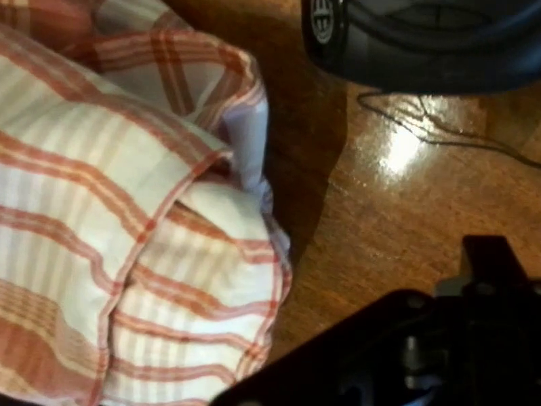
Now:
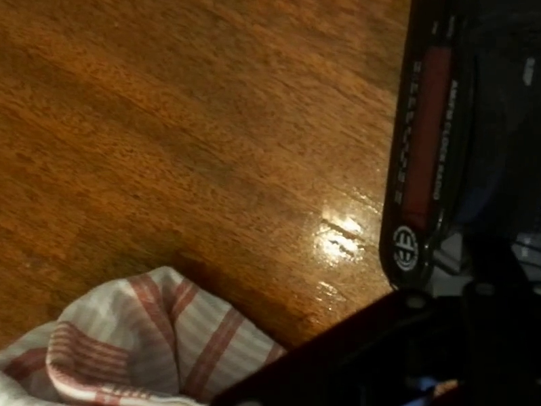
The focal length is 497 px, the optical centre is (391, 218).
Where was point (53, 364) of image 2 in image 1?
out of view
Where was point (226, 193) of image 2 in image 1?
out of view
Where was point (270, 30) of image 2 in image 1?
out of view
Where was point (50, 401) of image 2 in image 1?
out of view
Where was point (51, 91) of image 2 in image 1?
out of view
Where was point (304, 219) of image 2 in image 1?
out of view
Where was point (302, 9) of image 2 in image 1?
out of view
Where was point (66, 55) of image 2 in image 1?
out of view
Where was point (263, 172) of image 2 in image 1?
out of view
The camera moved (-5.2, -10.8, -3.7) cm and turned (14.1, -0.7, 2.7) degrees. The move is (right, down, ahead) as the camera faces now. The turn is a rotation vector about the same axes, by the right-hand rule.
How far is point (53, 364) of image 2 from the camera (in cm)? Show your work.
Same point in image 1: out of view, so can't triangulate
Depth by eye ≈ 19.1 cm
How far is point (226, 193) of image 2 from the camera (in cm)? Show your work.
Same point in image 1: out of view, so can't triangulate
Depth by eye ≈ 24.1 cm
